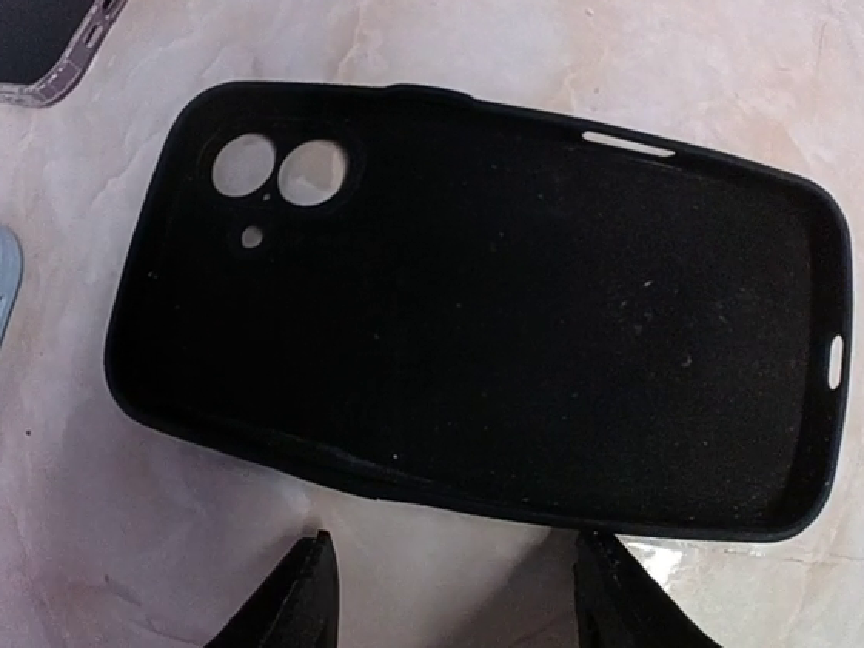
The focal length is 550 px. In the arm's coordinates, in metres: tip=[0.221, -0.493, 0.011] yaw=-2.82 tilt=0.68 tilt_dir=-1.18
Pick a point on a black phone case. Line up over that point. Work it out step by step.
Black phone case: pixel (530, 322)
Spot straight below the gripper: (455, 556)
Offset right in the picture ≈ 0.015 m
Offset up in the picture ≈ 0.046 m
Picture right, in the arm's axes = (cos(yaw), sin(yaw)) = (cos(-2.82), sin(-2.82)) = (-0.949, -0.316)
Picture up, in the arm's axes = (-sin(yaw), cos(yaw)) = (0.316, -0.949)
Move = offset right × picture right + offset up × picture up = 0.015 × (-0.949, -0.316) + 0.046 × (0.316, -0.949) = (0.000, -0.048) m
Goal = tip + move = (0.221, -0.493) + (0.000, -0.048) = (0.221, -0.541) m
Length of the move = √(0.000² + (-0.048)²) = 0.048 m
Lined up before moving (within 0.02 m)? 0.048 ≥ 0.02, so no
